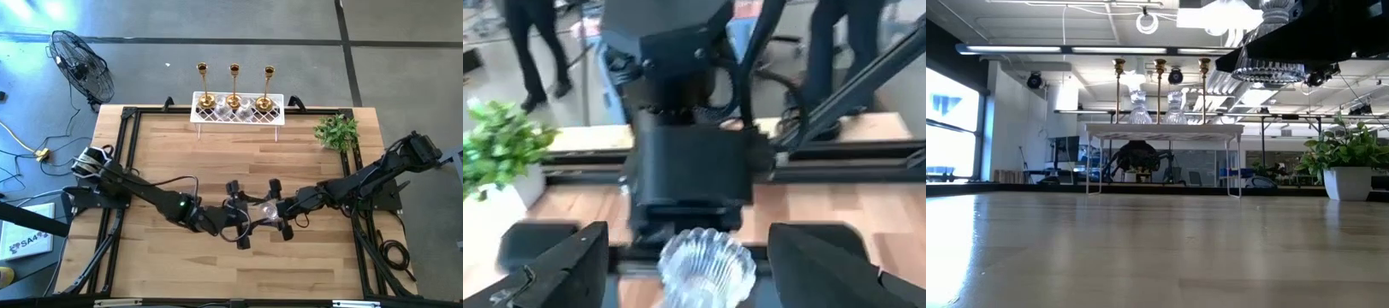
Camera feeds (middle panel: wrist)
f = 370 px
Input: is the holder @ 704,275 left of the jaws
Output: Nope
